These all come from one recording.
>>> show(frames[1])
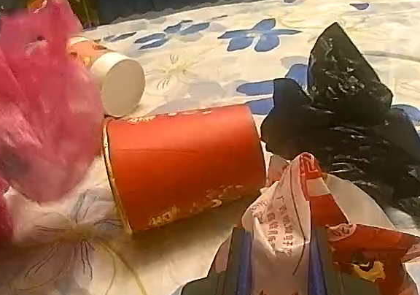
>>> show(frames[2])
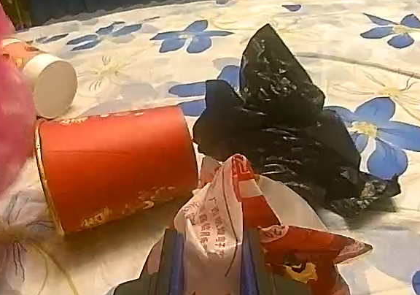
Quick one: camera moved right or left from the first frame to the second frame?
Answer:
Right.
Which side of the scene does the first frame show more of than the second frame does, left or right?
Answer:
Left.
